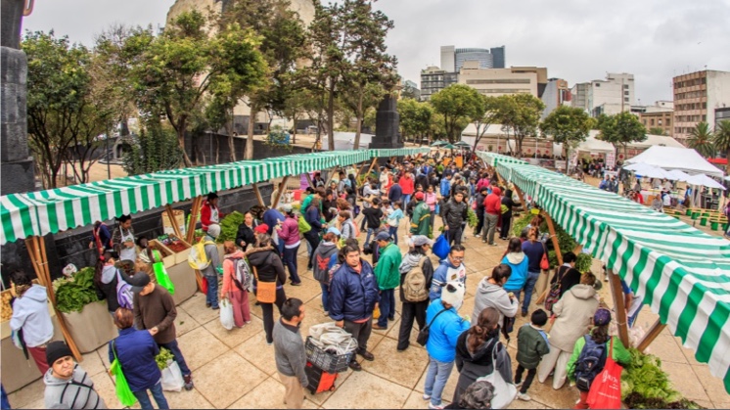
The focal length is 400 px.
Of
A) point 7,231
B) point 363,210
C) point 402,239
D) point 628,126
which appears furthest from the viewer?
point 628,126

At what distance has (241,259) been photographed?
5473 millimetres

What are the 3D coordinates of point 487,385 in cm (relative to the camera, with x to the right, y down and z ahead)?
(88, 130, 287)

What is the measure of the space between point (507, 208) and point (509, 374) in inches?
287

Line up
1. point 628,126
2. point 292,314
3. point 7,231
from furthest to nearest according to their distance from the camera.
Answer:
point 628,126 → point 7,231 → point 292,314

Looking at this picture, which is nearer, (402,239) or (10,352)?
(10,352)

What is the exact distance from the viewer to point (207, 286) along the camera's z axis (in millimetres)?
6488

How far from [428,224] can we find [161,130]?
13877 millimetres

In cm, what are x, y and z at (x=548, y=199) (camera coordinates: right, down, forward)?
(293, -9, 636)

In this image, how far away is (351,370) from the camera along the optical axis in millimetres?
4934

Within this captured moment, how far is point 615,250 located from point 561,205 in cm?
178

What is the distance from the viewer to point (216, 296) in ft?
21.3

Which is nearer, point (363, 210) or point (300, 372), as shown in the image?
point (300, 372)

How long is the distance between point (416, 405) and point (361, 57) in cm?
2277

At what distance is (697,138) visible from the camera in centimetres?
5253

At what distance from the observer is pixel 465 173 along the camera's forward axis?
56.4 feet

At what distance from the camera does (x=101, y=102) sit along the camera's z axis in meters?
13.6

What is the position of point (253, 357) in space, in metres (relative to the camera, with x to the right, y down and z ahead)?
(-1.45, 2.00, 5.23)

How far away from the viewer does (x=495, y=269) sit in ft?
14.3

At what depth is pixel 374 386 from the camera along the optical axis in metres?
4.67

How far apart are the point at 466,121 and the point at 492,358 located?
55.2 metres

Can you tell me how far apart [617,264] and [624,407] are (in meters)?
1.54
